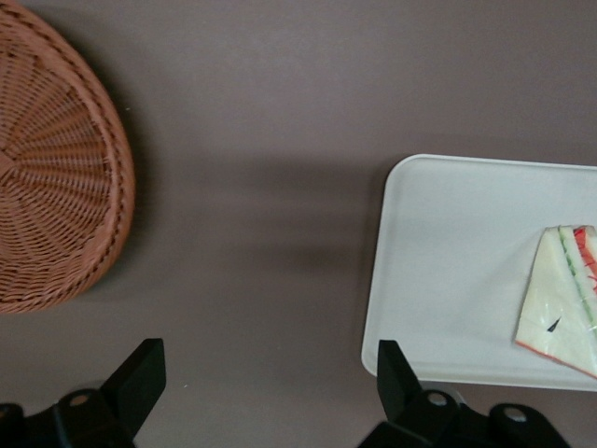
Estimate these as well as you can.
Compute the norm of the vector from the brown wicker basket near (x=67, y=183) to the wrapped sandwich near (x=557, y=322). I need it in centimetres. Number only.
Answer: 53.8
